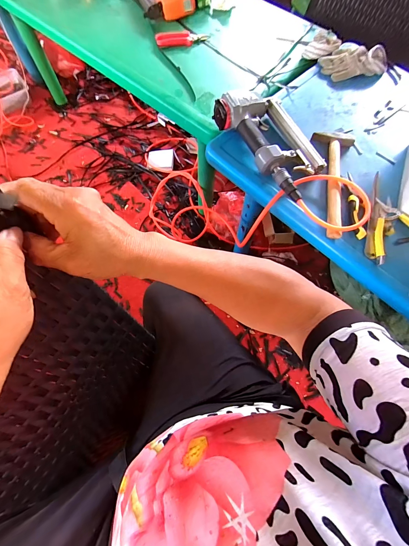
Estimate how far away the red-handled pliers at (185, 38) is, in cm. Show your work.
Opposite edges: (155, 40), (208, 37)
Physical size across the view: about 15.7 cm
Apparent size = sqrt((208 - 155)^2 + (40 - 37)^2) = 53 px
Focal length: about 250 px
Distance = focal length * physical size / apparent size = 250 * 15.7 / 53 = 74.1 cm
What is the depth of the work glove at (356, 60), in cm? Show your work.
Opposite edges: (318, 66), (386, 55)
Physical size across the view: about 18.6 cm
Apparent size = sqrt((386 - 318)^2 + (66 - 55)^2) = 69 px
Distance = focal length * physical size / apparent size = 250 * 18.6 / 69 = 67.4 cm
